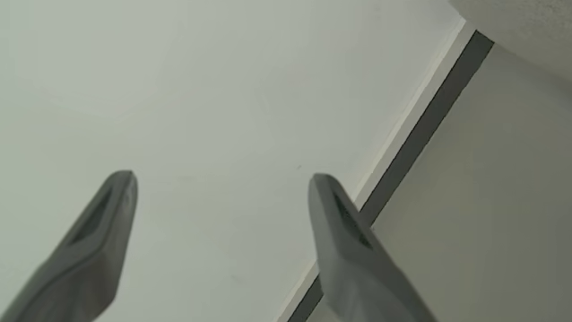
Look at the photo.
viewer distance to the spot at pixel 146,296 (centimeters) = 86.0
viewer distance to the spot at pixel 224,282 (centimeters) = 88.3
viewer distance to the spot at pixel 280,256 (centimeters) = 87.6
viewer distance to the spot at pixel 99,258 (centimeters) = 8.0
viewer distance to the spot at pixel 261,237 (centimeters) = 83.8
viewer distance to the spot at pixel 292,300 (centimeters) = 93.3
